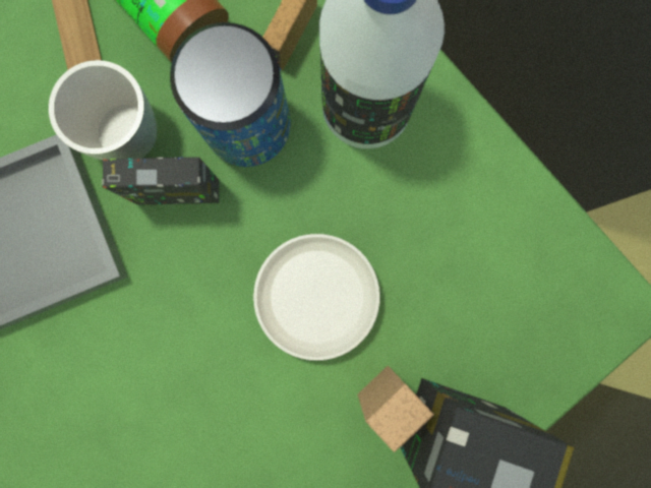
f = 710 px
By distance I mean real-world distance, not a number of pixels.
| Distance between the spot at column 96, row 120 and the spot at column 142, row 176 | 109 mm |
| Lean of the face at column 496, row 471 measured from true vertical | 90 deg |
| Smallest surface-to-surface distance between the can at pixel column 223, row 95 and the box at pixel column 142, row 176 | 14 mm |
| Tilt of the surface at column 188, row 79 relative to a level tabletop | 0 deg |
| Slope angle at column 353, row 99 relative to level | 90 deg |
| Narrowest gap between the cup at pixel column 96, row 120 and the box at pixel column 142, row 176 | 7 mm |
